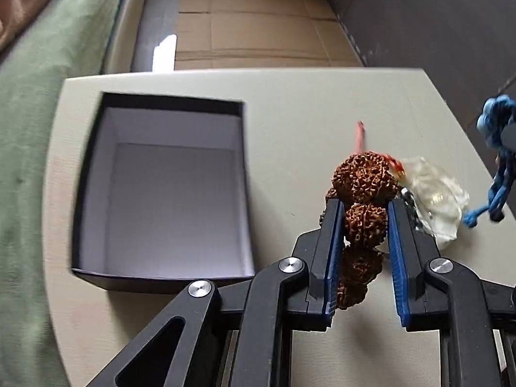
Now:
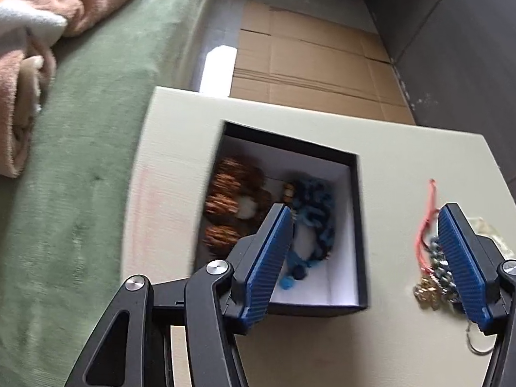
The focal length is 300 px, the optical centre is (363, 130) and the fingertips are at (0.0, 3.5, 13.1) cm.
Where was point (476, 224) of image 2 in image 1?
[418, 166]
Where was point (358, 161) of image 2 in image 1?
[244, 109]
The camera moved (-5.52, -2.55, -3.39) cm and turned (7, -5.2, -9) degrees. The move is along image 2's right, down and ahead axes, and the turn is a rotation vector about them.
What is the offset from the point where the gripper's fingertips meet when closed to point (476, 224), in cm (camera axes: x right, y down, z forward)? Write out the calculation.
Match in image 1: (418, 166)
Lens distortion: too large to triangulate
Depth: about 31.7 cm
Right of the camera: about 13.1 cm
Down from the camera: about 10.8 cm
From the fingertips = (right, down, depth) - fingertips = (13.1, 10.8, 31.7) - (0.0, 3.5, 13.1) = (13.1, 7.3, 18.6) cm
If I closed now, would that point be between the fingertips? no
